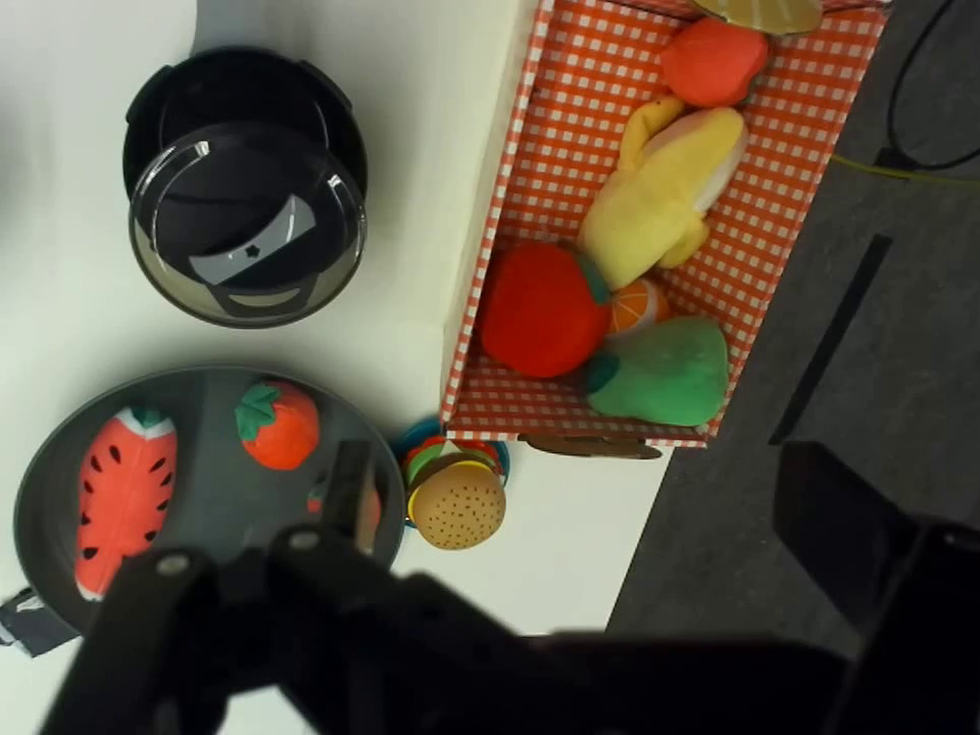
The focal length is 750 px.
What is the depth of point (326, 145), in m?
0.355
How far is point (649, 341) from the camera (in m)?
0.454
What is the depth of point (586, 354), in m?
0.454
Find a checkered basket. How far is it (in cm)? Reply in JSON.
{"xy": [598, 39], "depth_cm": 43.1}
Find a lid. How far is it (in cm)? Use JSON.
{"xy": [248, 202], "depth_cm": 34.9}
